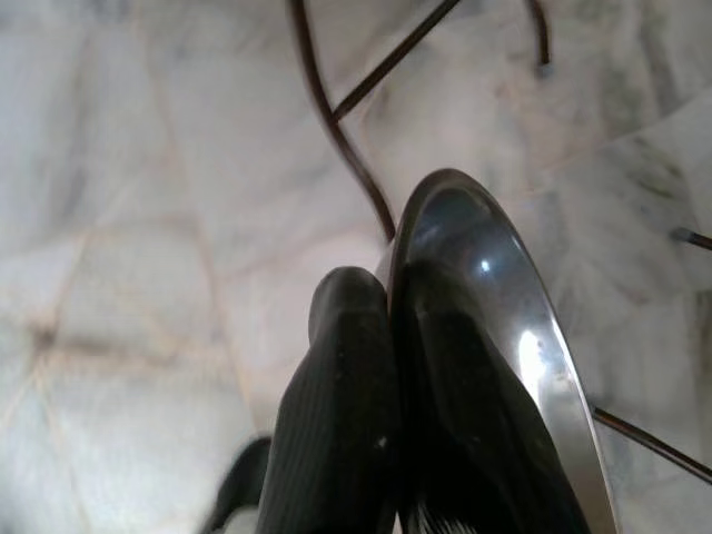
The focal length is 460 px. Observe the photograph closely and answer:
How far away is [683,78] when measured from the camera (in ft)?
3.049

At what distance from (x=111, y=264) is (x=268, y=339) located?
0.239m

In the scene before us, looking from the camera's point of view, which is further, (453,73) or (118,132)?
(453,73)

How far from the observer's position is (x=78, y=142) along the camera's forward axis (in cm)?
62.6

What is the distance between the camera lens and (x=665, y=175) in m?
0.890

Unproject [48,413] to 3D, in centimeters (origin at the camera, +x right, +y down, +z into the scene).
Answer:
(-40.2, 19.4, 57.4)

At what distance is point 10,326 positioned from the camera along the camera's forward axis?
0.577 metres

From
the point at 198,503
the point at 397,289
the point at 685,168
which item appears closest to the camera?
the point at 397,289

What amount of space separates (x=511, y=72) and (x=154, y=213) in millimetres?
672

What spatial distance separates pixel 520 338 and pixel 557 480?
0.155m

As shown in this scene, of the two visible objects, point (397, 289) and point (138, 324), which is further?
point (138, 324)

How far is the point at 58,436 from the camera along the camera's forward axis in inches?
22.59

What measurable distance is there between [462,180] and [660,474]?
924mm

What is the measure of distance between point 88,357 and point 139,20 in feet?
1.646

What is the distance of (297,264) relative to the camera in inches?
26.69

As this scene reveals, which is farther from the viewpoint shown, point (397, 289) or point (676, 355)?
point (676, 355)

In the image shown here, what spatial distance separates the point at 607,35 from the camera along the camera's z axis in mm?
896

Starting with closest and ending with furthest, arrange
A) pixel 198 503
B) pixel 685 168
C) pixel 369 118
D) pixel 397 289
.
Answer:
pixel 397 289, pixel 198 503, pixel 369 118, pixel 685 168

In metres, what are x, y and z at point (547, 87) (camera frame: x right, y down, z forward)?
(0.357, -0.335, 0.849)

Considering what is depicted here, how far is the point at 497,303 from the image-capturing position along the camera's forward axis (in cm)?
19.9

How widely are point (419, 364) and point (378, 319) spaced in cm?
1.0

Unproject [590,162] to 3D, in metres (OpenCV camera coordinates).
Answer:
(0.438, -0.192, 0.852)

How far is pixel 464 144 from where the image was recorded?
80.1 cm
